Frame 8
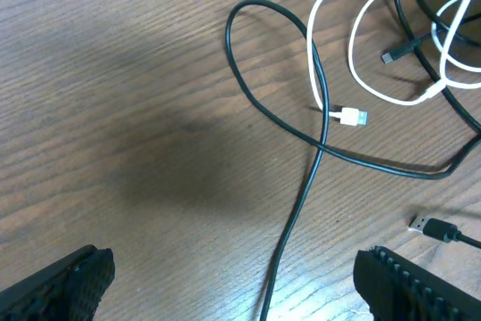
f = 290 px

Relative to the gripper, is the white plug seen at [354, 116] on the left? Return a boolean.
false
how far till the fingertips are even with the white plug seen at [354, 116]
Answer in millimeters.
Something like 167 millimeters.
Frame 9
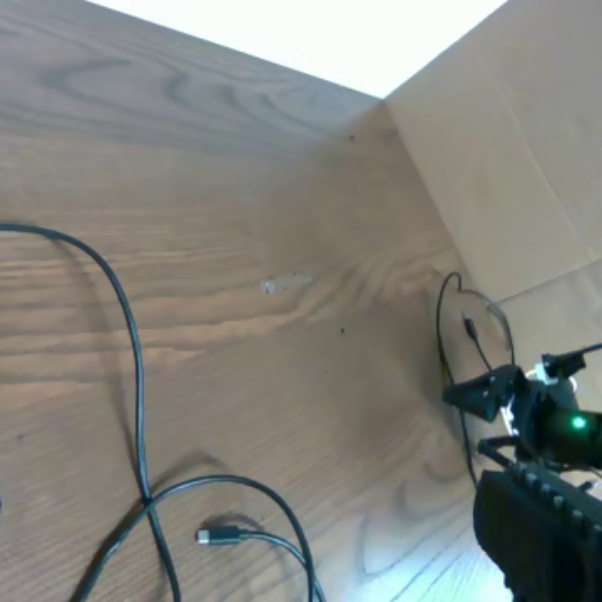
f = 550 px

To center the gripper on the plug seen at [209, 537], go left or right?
Hmm, left.
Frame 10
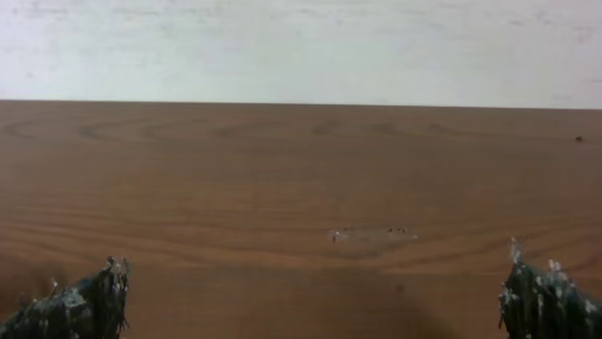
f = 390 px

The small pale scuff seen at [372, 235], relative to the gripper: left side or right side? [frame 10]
Looks like right.
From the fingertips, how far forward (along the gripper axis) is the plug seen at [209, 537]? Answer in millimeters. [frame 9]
182 millimeters along the approach axis.
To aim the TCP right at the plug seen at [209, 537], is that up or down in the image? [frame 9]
Needs to go down.
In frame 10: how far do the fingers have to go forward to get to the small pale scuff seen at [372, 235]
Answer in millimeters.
226 millimeters forward.
